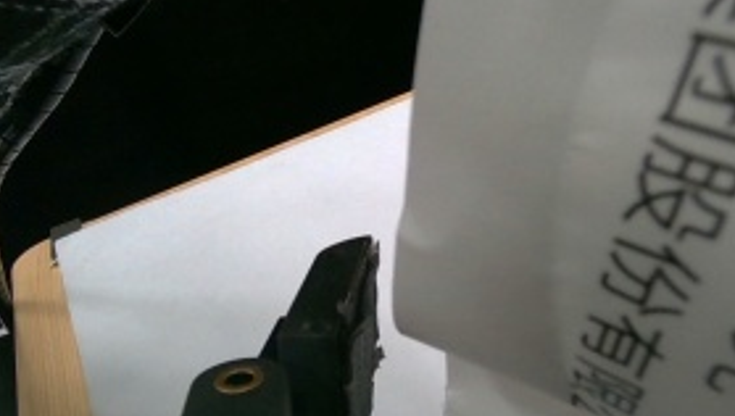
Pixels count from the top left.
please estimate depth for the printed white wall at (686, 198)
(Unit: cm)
4.5
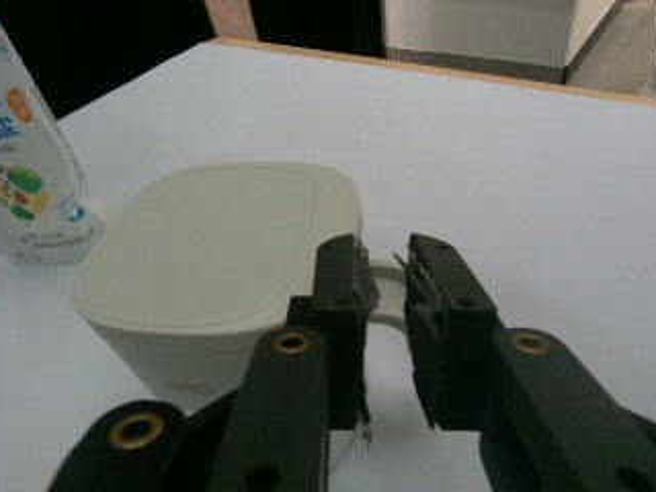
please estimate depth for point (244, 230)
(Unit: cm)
14.2
